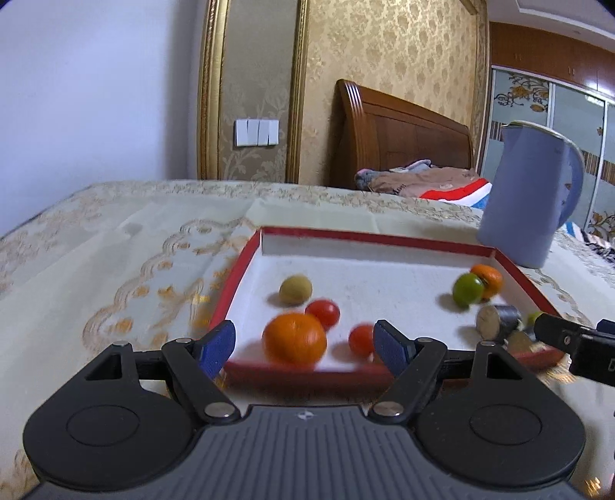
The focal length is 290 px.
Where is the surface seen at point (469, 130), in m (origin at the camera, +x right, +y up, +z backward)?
(1.617, 1.218, -2.288)

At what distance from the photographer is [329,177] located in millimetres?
1299

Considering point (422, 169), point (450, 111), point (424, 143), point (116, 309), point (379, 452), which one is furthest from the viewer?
point (450, 111)

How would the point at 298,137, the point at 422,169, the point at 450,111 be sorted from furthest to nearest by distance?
1. the point at 450,111
2. the point at 422,169
3. the point at 298,137

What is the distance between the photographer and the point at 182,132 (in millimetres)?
833

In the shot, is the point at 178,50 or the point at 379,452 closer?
the point at 379,452

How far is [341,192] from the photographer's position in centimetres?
61.3

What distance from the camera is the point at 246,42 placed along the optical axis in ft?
2.429

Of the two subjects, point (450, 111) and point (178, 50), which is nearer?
point (178, 50)

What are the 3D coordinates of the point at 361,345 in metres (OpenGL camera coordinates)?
(0.041, -0.064, -0.196)

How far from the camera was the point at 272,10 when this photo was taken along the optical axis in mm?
730

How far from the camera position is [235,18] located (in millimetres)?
675

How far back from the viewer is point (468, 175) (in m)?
1.658

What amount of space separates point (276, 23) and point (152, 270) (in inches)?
38.00

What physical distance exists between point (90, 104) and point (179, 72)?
304 millimetres

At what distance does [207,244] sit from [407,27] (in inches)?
70.17

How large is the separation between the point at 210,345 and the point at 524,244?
475mm

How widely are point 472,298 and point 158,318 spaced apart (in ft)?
0.983

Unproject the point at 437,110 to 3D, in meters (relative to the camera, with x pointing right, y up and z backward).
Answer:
(0.997, 1.078, -1.785)

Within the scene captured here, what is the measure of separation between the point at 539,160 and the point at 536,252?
151mm

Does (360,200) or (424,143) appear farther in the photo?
(424,143)

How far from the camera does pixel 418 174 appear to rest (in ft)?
4.320

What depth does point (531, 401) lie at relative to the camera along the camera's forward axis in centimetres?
4.9
